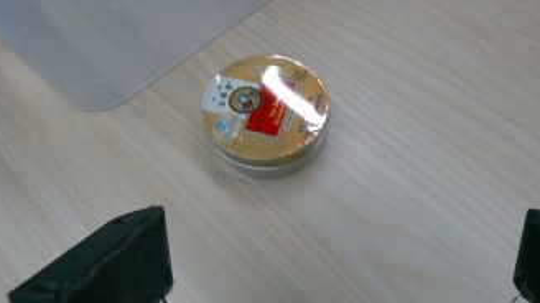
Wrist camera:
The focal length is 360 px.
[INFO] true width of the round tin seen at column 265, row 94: 6.6 centimetres
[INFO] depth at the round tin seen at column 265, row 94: 19.8 centimetres
